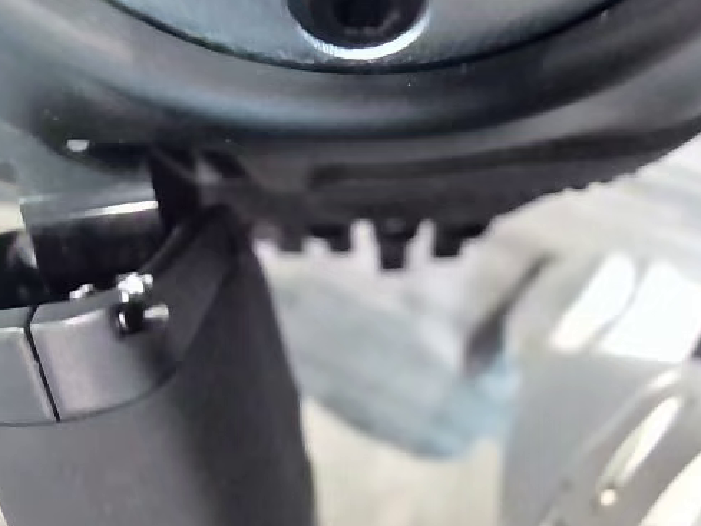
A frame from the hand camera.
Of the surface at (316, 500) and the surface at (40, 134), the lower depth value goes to the surface at (40, 134).
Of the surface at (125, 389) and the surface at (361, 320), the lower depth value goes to the surface at (125, 389).
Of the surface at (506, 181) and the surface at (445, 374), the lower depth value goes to the surface at (506, 181).
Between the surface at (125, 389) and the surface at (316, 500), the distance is 4.7 centimeters.
